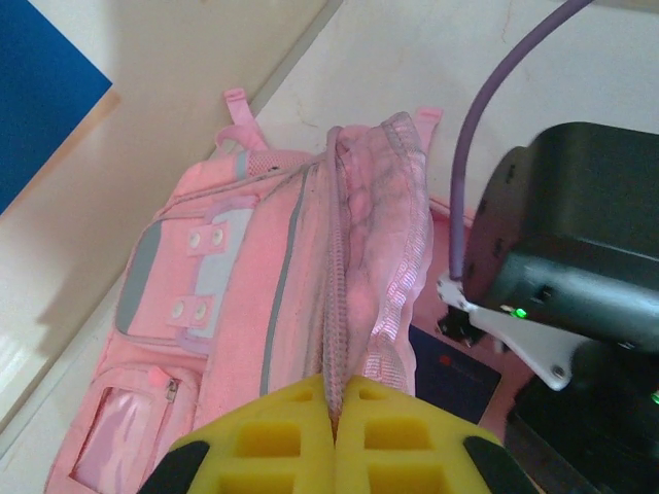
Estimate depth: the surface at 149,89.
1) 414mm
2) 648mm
1
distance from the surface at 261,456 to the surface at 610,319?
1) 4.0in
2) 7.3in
1
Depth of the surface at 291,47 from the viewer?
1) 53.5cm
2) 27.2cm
1
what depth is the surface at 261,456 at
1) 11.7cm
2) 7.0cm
2
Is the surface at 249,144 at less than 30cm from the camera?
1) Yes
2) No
2
